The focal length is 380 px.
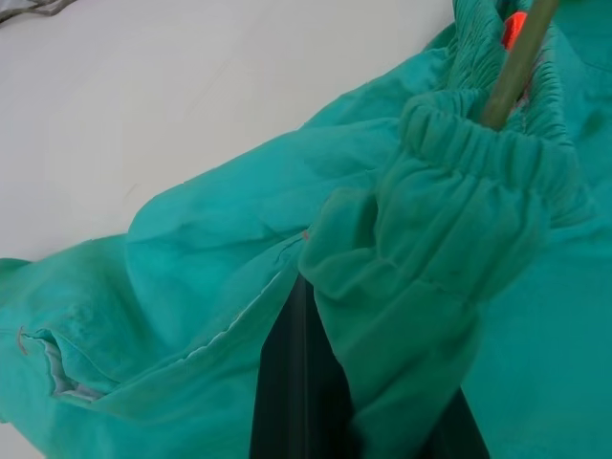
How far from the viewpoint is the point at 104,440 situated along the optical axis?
0.145 meters

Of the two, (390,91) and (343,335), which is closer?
(343,335)

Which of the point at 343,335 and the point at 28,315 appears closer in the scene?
the point at 343,335

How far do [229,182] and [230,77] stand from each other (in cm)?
13.5

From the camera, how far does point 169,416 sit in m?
0.141

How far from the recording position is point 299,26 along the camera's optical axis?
0.301 m

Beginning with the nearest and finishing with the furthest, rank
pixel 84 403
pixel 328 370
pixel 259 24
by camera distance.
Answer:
pixel 328 370 < pixel 84 403 < pixel 259 24

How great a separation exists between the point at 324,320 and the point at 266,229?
10.9 cm

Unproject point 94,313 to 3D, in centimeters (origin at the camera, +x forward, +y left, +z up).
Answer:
(16.0, 9.1, -3.5)

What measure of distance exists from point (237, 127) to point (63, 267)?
0.448 feet

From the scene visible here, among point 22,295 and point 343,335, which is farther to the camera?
point 22,295

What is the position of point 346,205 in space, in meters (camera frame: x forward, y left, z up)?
(0.072, -0.007, 0.005)

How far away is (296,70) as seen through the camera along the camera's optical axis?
277 mm

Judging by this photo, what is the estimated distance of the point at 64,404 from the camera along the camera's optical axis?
0.151 meters

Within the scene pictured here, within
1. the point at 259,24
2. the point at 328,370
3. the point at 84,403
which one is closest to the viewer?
the point at 328,370

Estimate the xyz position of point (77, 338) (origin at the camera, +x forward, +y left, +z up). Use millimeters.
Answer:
(152, 93, -44)

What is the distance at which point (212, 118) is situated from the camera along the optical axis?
267 millimetres

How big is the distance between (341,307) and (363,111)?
14.9 cm

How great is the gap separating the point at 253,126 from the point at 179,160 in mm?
55

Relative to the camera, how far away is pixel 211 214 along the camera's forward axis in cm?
17.6

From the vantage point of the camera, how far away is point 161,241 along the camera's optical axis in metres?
0.178

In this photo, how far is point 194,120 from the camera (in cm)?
27.0

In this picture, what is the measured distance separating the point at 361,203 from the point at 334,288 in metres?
0.017
